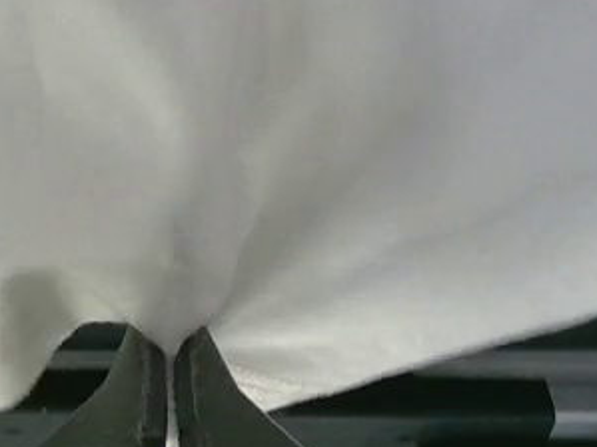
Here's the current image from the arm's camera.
[request] Order the spot at (130, 4) and the spot at (154, 312) by distance to the camera: which is closest?
[reply] spot at (130, 4)
[request] For the spot at (412, 82) and the spot at (492, 300), whose distance to the camera is larger?
[reply] spot at (492, 300)
[request] Depth reading at the spot at (178, 284) in inches?
[reply] 5.6
[request] Estimate how far from the lens the spot at (240, 286) is. Measure in inches.
[reply] 6.0
[request] Please tell me the depth of the spot at (434, 216) as seen from the camera. Measure in inches.
[reply] 6.0
[request] What is the Euclidean distance between the spot at (434, 216) and the spot at (240, 286) in inches?
[reply] 1.5
